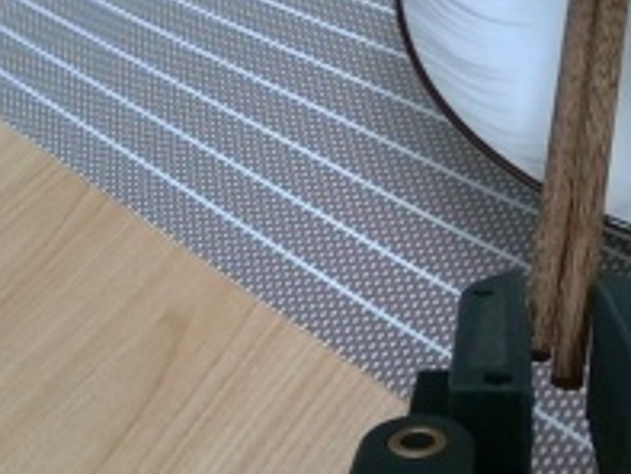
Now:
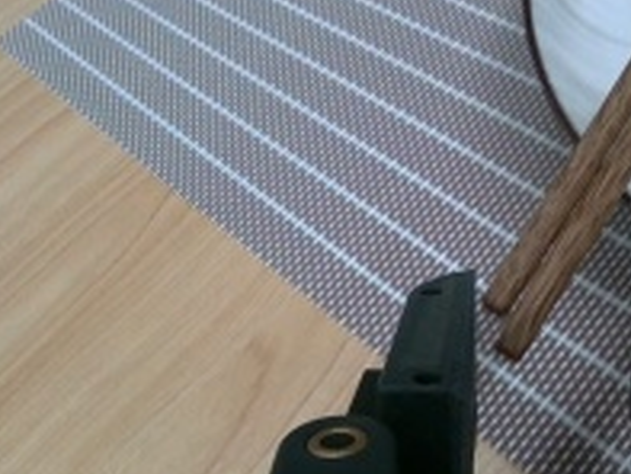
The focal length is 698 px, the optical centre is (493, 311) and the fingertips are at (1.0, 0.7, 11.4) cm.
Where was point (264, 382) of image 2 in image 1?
[178, 348]
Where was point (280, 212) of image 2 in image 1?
[192, 196]
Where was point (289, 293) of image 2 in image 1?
[201, 267]
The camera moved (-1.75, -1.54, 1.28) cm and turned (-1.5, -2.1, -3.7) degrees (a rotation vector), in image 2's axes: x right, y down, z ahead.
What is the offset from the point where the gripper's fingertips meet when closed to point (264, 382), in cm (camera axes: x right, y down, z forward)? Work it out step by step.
Same point in image 1: (178, 348)
Lens distortion: small
Corrected for the turn = (178, 348) rotated by (1.5, 2.1, 3.7) degrees = (207, 310)
Parallax in y = 310 − 382 = -72 px
Pixels from centre = 310 − 311 = -1 px
Depth = (focal length × move down − pixels from centre × move ahead) / parallax = (698 × (-1.54) − (-1) × 1.28) / (-72) = (-1074.92 − (-1.28)) / (-72) = -1073.64 / (-72) = 14.9 cm
Right of the camera = (x − centre x) × depth / focal length = (264 − 493) × 14.9 / 698 = -4.9 cm
Down from the camera = (y − centre y) × depth / focal length = (382 − 311) × 14.9 / 698 = 1.5 cm
Offset = (right, down, depth) − fingertips = (-4.9, 1.5, 14.9) − (1.0, 0.7, 11.4) = (-5.9, 0.8, 3.5) cm
Between the fingers? no
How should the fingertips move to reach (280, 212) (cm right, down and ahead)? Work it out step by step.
Same point in image 1: (192, 196)
Lens distortion: small
Corrected for the turn = (192, 196) rotated by (1.5, 2.1, 3.7) degrees = (229, 161)
Parallax in x = 229 − 280 = -51 px
Pixels from centre = 229 − 493 = -264 px
Depth = (focal length × move right − pixels from centre × move ahead) / parallax = (698 × (-1.75) − (-264) × 1.28) / (-51) = (-1221.5 − (-337.92)) / (-51) = -883.58 / (-51) = 17.3 cm
Right of the camera = (x − centre x) × depth / focal length = (280 − 493) × 17.3 / 698 = -5.3 cm
Down from the camera = (y − centre y) × depth / focal length = (212 − 311) × 17.3 / 698 = -2.5 cm
Offset = (right, down, depth) − fingertips = (-5.3, -2.5, 17.3) − (1.0, 0.7, 11.4) = (-6.3, -3.2, 5.9) cm
Between the fingers? no
